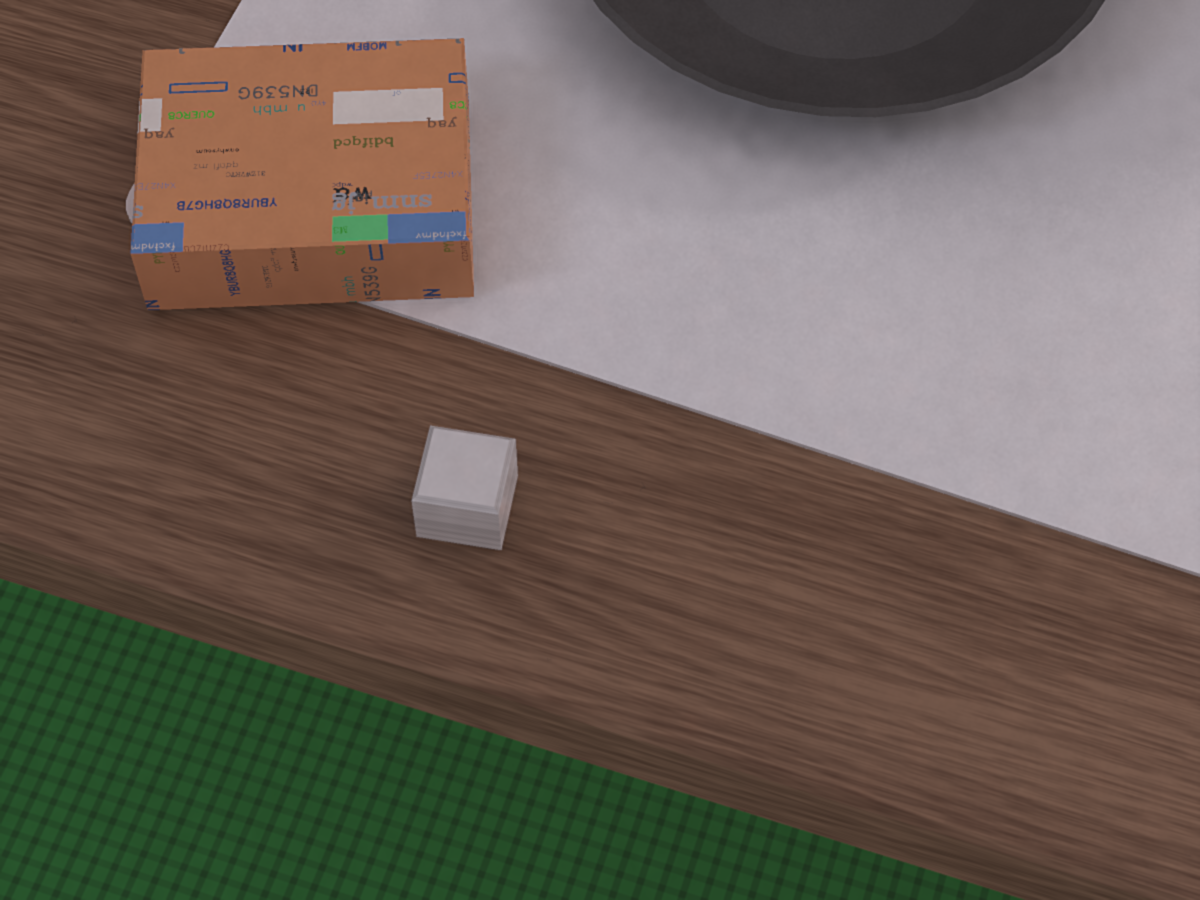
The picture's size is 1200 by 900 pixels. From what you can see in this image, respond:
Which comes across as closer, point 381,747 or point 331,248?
point 331,248

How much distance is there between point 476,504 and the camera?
1.863ft

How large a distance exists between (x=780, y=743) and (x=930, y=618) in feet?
0.165

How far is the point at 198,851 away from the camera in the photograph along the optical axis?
1.412 meters

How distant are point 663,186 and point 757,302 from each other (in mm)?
45

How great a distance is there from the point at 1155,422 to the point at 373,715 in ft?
3.000

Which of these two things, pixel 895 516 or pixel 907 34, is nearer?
pixel 895 516

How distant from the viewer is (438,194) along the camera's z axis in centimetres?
60.3

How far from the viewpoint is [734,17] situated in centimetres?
66.3

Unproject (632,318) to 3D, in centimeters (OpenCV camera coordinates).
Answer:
(0.9, -3.5, 61.8)

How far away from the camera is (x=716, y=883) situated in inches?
55.21

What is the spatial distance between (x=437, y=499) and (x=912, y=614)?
0.120 m

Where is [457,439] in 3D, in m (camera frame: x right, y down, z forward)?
(-0.035, -0.003, 0.577)

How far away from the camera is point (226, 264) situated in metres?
0.601

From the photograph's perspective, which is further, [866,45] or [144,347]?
[866,45]

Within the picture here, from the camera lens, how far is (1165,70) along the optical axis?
65.9 cm

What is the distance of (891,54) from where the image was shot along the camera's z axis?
656 mm
